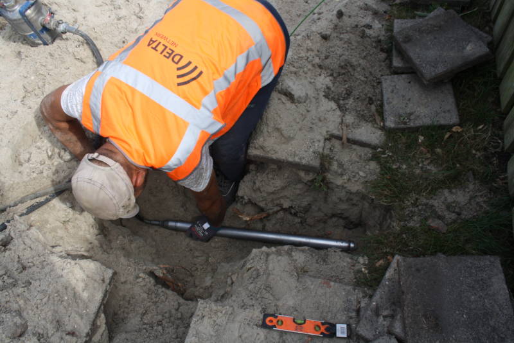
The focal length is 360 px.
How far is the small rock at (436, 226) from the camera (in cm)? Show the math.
Endpoints: (427, 220), (447, 229)
Actual size ≈ 15.2 cm
Size in the image = √((447 − 427)² + (229 − 220)²) = 22 px
Distance = focal length × actual size / size in the image = 360 × 15.2 / 22 = 248.7 cm
